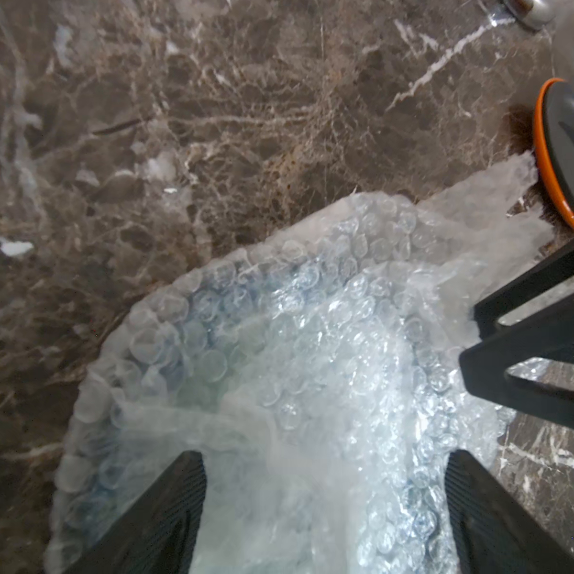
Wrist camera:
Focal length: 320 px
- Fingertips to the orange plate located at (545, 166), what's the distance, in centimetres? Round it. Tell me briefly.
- The distance separating the orange plate located at (545, 166) from the fingertips is 28 centimetres.
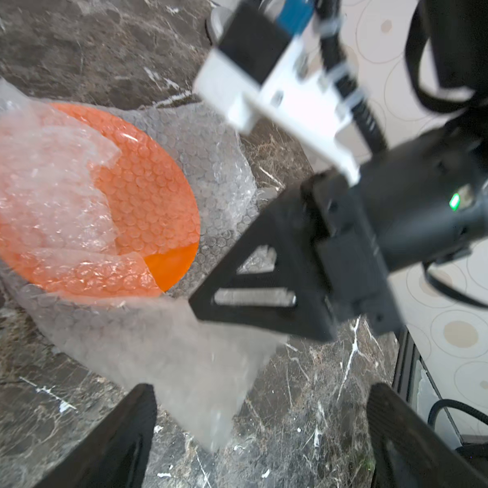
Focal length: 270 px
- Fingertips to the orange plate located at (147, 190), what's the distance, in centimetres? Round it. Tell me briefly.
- The distance separating the orange plate located at (147, 190) from the fingertips is 20 centimetres.
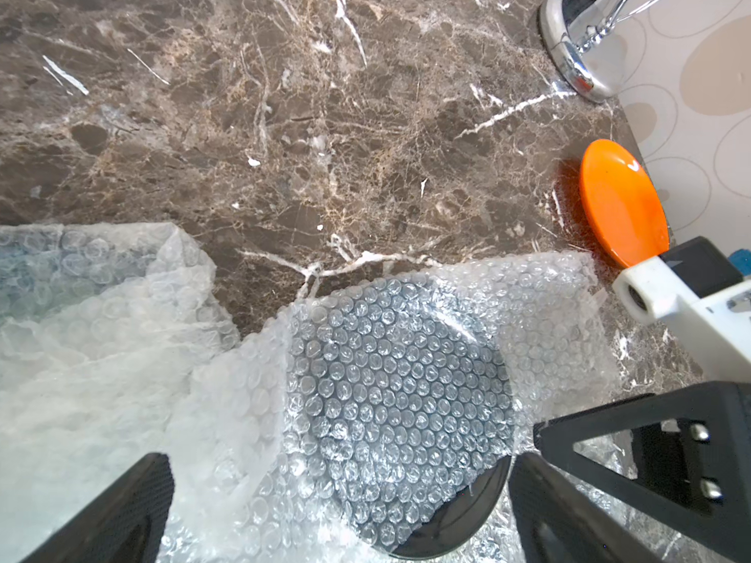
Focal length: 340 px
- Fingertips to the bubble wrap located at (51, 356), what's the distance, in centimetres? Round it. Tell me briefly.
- The distance separating the bubble wrap located at (51, 356) from the fingertips is 11 centimetres.
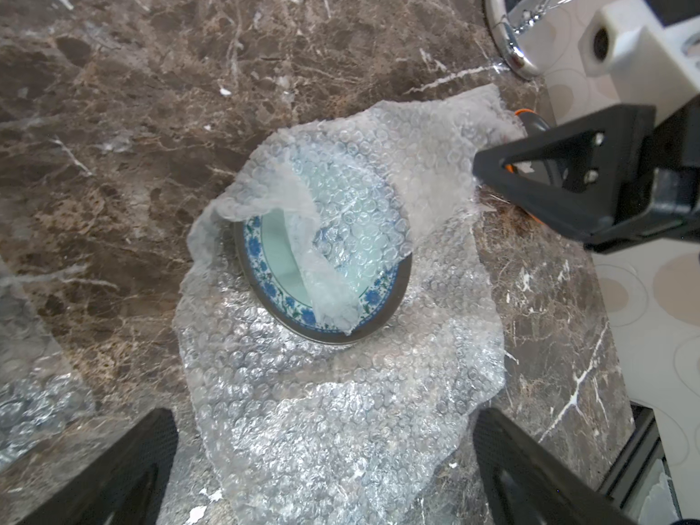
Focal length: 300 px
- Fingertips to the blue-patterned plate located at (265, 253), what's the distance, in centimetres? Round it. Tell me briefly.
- The distance separating the blue-patterned plate located at (265, 253) from the fingertips is 14 centimetres.
